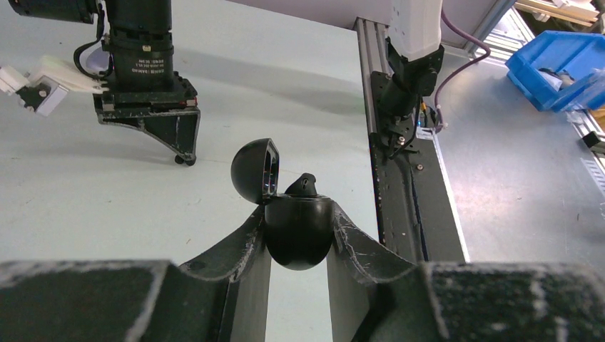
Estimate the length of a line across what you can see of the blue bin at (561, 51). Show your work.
Real size ≈ 17.8 cm
Edge pixels: (555, 31), (555, 111)
Size in pixels = 111 − 31 = 80 px
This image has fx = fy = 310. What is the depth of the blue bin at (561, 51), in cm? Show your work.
Distance = focal length × real size ÷ size in pixels = 310 × 17.8 ÷ 80 = 69.0 cm
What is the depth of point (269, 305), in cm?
34.1
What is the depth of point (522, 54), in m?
0.702
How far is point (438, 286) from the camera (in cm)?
3.3
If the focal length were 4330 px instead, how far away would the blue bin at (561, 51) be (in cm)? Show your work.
Distance = focal length × real size ÷ size in pixels = 4330 × 17.8 ÷ 80 = 963.4 cm
